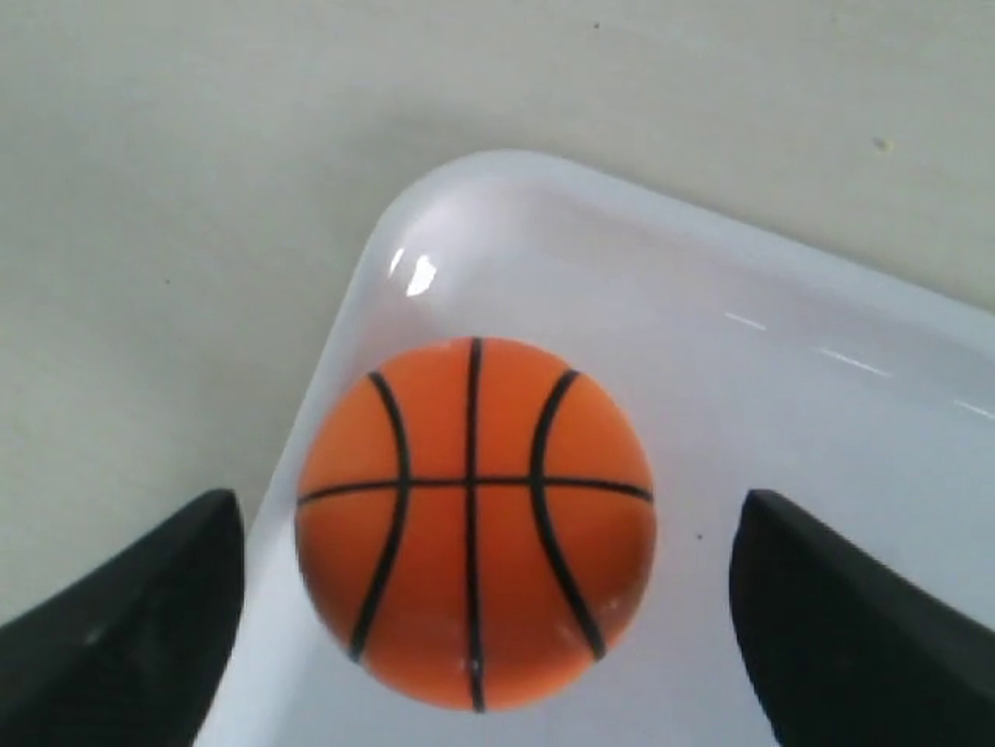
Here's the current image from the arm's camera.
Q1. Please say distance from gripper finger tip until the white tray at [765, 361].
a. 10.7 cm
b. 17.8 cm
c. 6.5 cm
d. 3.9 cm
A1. c.

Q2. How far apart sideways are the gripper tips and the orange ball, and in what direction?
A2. Left by 0.2 cm.

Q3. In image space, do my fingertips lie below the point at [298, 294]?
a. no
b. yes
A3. b.

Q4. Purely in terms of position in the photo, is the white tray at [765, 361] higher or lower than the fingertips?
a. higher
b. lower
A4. a.

